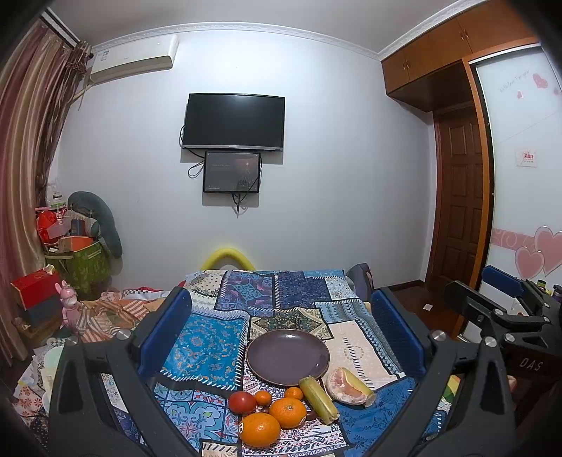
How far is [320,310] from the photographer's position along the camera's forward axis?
2.281 ft

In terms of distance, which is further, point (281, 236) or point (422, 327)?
point (281, 236)

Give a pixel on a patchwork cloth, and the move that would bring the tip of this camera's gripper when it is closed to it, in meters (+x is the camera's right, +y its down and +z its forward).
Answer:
(211, 338), offset (-0.178, 0.247, 0.345)

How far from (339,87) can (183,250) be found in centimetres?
184.7

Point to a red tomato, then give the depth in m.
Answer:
[241,401], 0.277 m

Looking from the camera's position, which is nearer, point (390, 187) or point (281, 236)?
point (281, 236)

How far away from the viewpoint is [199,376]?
1.121ft

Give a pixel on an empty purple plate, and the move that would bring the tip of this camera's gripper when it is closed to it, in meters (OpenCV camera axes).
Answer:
[288,355], offset (0.016, 0.273, 0.320)

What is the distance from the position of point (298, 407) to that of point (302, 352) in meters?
0.201

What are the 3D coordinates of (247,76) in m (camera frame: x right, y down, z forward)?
(-0.268, -1.166, 1.381)

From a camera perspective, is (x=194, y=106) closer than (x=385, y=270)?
Yes

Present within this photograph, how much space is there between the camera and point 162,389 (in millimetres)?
289

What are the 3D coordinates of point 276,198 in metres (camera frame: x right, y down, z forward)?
(-0.040, -0.203, 1.576)

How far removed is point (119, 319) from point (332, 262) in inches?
61.80

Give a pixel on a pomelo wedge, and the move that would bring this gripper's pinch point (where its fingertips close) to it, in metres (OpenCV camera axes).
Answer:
(348, 386), offset (0.131, 0.280, 0.196)

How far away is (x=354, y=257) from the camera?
1.810m

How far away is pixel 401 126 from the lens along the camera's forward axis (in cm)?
174.5

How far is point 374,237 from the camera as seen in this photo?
1827mm

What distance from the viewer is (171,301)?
98 millimetres

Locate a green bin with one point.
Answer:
[83, 264]

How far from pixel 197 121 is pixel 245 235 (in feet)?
2.925

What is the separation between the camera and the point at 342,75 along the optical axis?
154.0 cm

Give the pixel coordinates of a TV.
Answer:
(234, 121)
